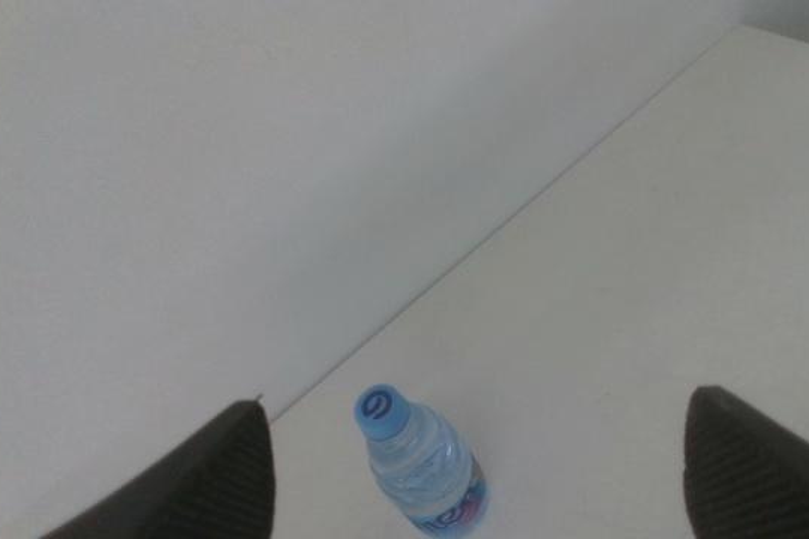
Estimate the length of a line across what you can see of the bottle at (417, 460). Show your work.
True size ≈ 6.4 cm
Edge pixels: (382, 491), (454, 428)
Size in pixels = √((454 - 382)² + (491 - 428)²) = 96 px
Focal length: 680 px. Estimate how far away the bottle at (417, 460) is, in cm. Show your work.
Distance from the camera = focal length · true size / size in pixels = 680 · 6.4 / 96 = 45.3 cm
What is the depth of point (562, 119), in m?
0.685
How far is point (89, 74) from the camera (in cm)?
39.5
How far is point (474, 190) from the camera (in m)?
0.657
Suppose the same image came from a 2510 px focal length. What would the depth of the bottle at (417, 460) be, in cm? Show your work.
Distance from the camera = focal length · true size / size in pixels = 2510 · 6.4 / 96 = 167.3 cm
